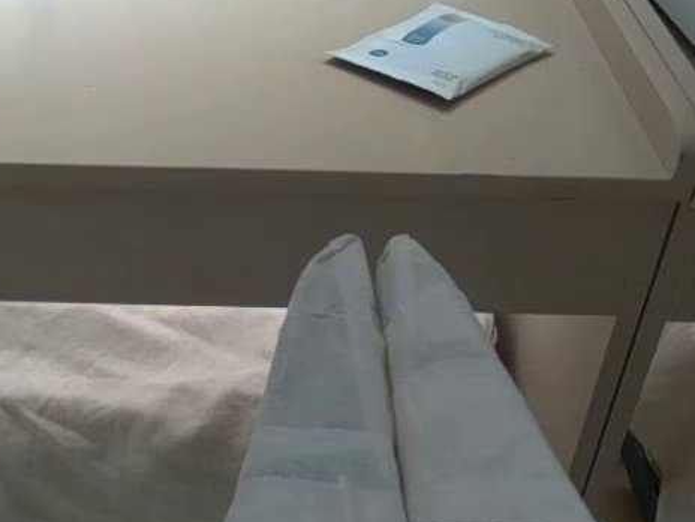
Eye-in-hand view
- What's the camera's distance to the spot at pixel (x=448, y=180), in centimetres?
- 55.2 centimetres
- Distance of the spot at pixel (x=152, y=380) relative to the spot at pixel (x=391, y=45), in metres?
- 0.371 metres
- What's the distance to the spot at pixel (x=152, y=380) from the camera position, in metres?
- 0.852 metres
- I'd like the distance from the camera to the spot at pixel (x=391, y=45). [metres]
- 0.667 metres
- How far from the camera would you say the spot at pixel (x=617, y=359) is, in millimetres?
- 655 millimetres
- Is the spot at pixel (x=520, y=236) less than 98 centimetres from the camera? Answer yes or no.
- yes
